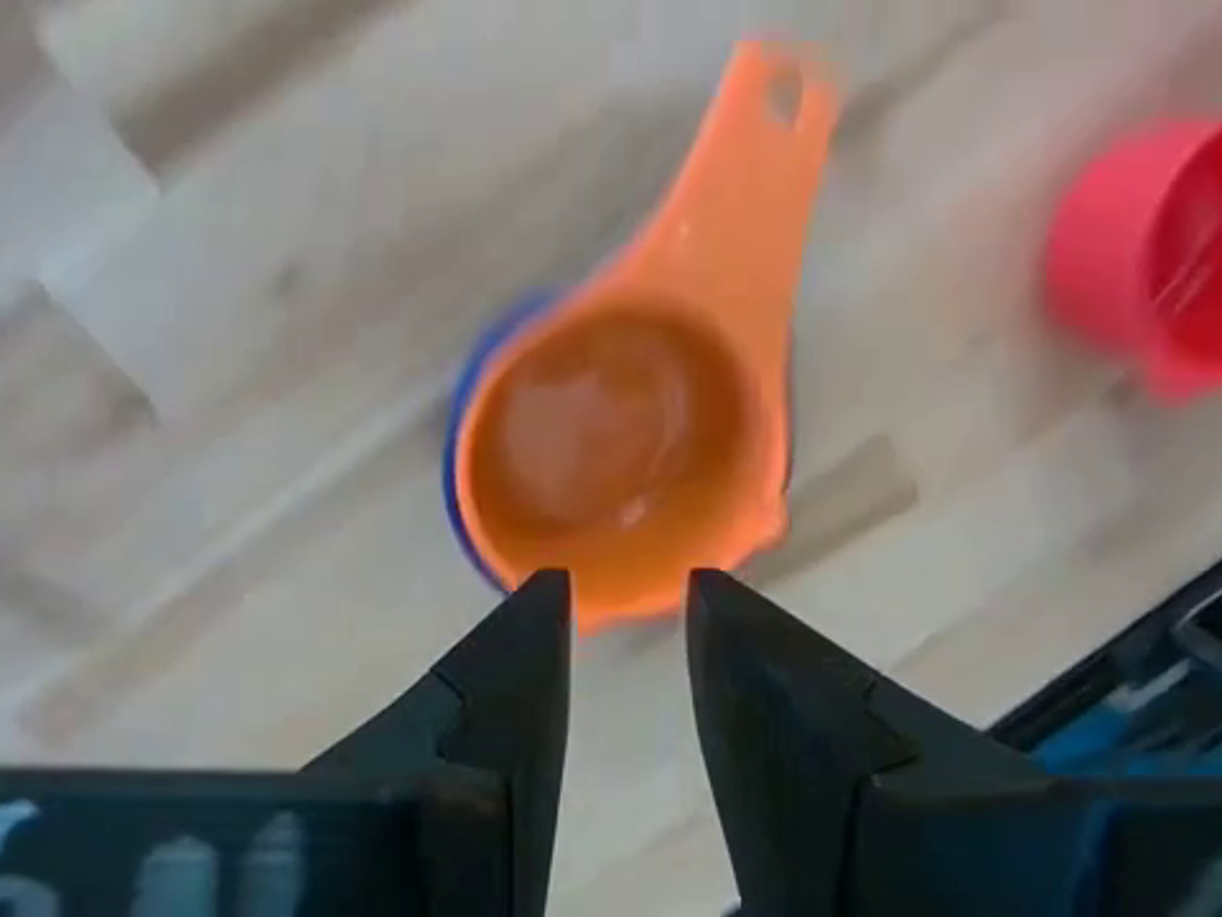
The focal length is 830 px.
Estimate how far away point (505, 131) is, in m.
0.223
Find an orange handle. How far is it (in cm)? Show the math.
Position in the image: (719, 253)
Edges: (701, 307), (821, 67)
Apparent size = sqrt((821 - 701)^2 + (307 - 67)^2) = 268 px
True size ≈ 6.5 cm
Depth = focal length * true size / apparent size = 830 * 6.5 / 268 = 20.1 cm
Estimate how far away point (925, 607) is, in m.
0.294
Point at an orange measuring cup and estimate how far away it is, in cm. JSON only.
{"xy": [617, 454], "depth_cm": 23.5}
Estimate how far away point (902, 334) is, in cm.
26.2
